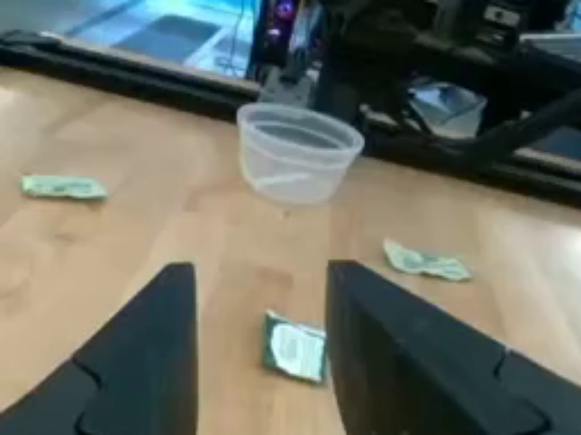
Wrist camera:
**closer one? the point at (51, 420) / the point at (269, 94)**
the point at (51, 420)

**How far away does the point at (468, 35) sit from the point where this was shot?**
roughly 55.9 centimeters

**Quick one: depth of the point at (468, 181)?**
roughly 75.1 centimeters

